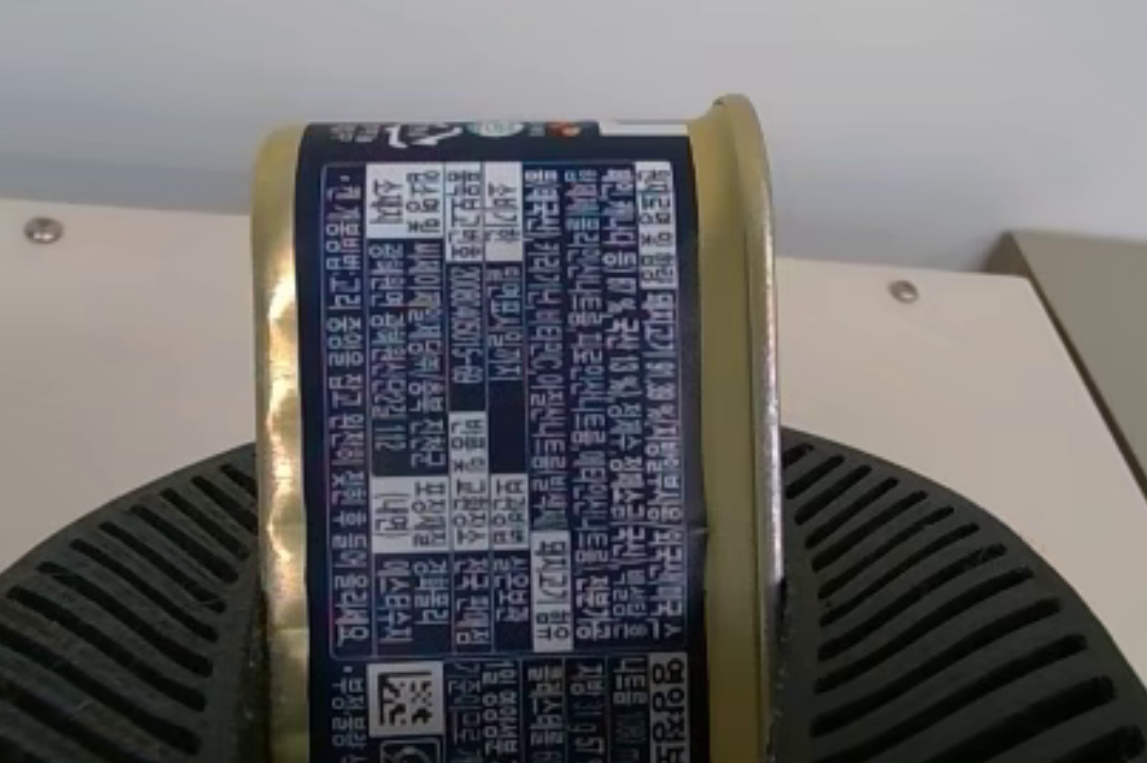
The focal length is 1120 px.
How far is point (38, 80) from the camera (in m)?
0.477
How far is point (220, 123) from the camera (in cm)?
50.8
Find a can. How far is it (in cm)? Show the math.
Position in the image: (520, 523)
Edges: (261, 560), (781, 543)
Size in the image = √((781 − 261)² + (560 − 543)²) = 520 px
Physical size ≈ 4.4 cm
Depth = focal length × physical size ÷ size in the image = 1120 × 4.4 ÷ 520 = 9.5 cm
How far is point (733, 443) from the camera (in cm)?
9.5
